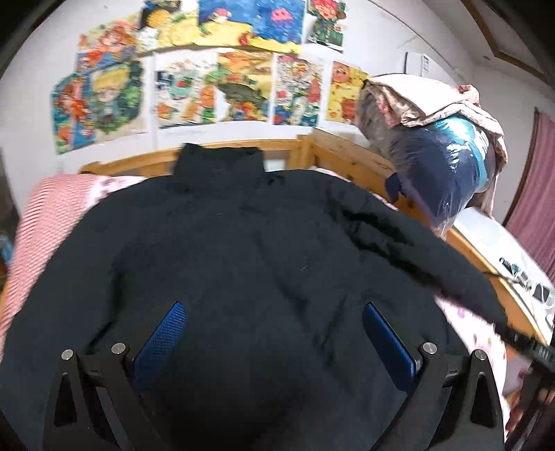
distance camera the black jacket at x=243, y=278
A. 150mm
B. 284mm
B
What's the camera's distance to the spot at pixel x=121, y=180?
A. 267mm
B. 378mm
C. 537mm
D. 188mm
B
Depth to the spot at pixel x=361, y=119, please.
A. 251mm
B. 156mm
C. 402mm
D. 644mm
D
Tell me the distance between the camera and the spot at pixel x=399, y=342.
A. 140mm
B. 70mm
B
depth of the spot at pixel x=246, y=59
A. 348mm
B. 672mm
B
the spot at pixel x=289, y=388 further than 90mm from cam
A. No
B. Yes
B
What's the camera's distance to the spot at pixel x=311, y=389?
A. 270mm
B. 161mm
B
